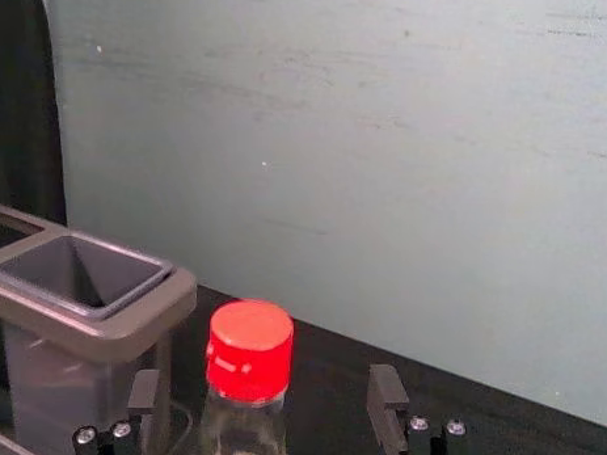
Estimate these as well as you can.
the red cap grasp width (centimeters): 3
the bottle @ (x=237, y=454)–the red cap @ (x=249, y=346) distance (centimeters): 4
